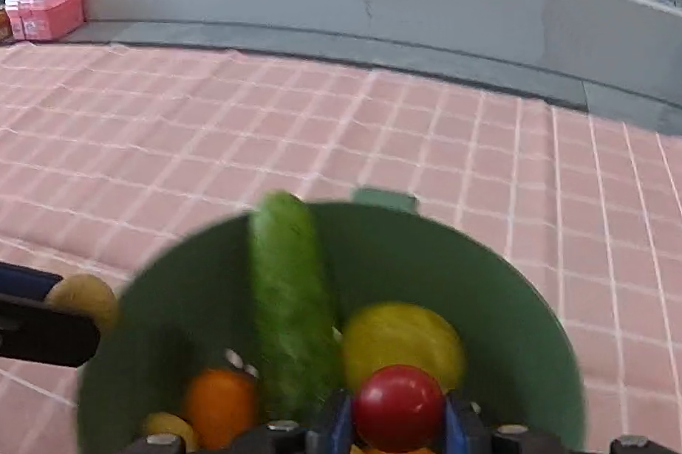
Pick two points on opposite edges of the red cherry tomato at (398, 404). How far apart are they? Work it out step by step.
Real size ≈ 2.3 cm
Edge pixels: (398, 365), (398, 452)
Apparent size = 452 − 365 = 87 px
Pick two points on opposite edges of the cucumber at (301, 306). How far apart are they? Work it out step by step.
Real size ≈ 3.2 cm
Edge pixels: (254, 310), (331, 304)
Apparent size = √((331 − 254)² + (310 − 304)²) = 77 px
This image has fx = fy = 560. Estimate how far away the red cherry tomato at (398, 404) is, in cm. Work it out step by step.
Distance = focal length × real size / apparent size = 560 × 2.3 / 87 = 14.8 cm
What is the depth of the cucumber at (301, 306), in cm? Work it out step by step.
Distance = focal length × real size / apparent size = 560 × 3.2 / 77 = 23.3 cm
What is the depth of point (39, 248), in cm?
32.8
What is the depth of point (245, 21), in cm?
163.0
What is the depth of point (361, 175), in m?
0.415
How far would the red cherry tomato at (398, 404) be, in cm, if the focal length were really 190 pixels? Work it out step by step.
Distance = focal length × real size / apparent size = 190 × 2.3 / 87 = 5.0 cm
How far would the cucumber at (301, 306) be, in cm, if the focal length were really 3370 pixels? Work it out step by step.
Distance = focal length × real size / apparent size = 3370 × 3.2 / 77 = 140.1 cm
